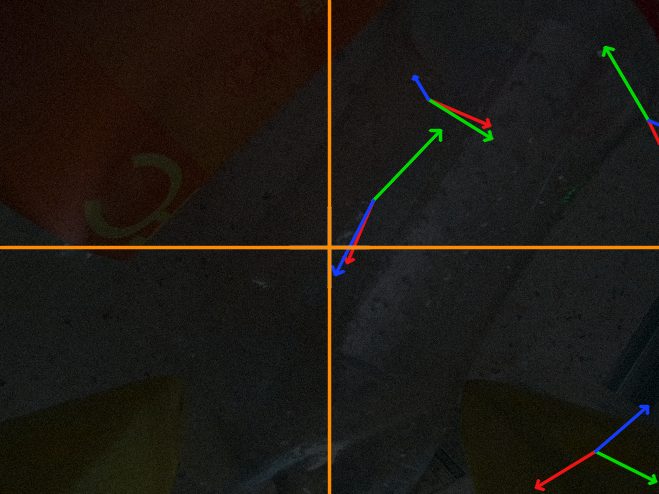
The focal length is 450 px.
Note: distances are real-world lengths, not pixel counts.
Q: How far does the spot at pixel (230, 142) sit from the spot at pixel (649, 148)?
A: 16.3 cm
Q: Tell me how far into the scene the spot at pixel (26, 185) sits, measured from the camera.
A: 6.1 cm
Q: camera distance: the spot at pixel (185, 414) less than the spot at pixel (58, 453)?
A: no
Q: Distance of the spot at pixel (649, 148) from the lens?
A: 16.7 cm
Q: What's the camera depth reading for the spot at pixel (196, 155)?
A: 7.6 cm
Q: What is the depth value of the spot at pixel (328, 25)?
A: 7.9 cm
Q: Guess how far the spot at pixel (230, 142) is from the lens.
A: 8.1 cm
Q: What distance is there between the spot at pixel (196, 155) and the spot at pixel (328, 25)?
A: 3.3 cm
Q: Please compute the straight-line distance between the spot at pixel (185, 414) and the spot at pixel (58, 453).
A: 2.7 cm
